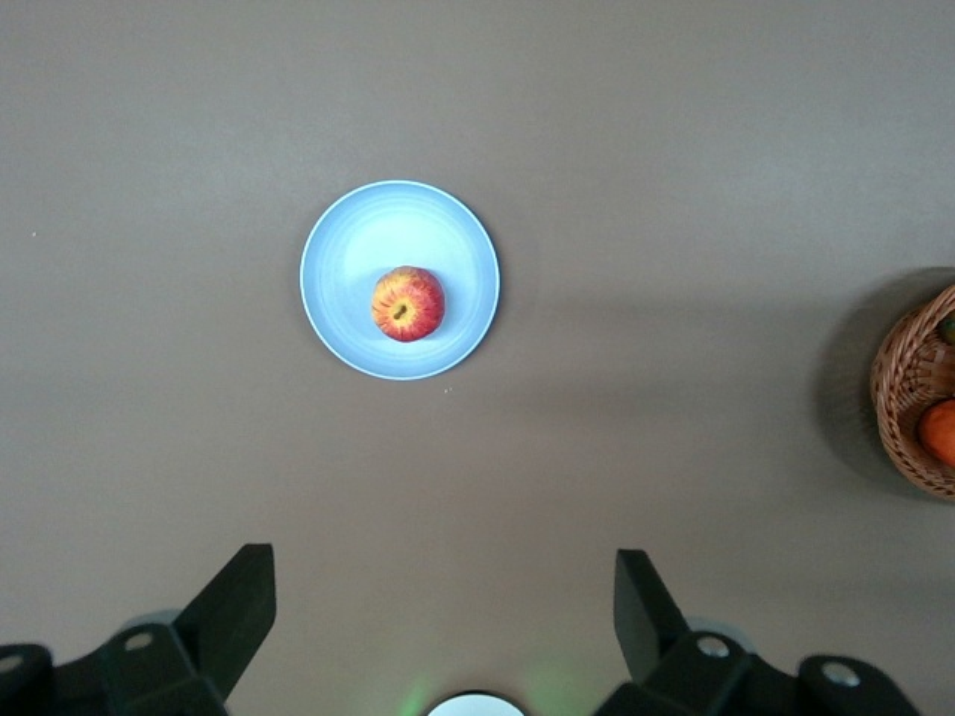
> How would you describe where the apple at (409, 294) is, relative to the fingers, on all three gripper axes?
Left: 58 millimetres; up: 94 millimetres; forward: 387 millimetres
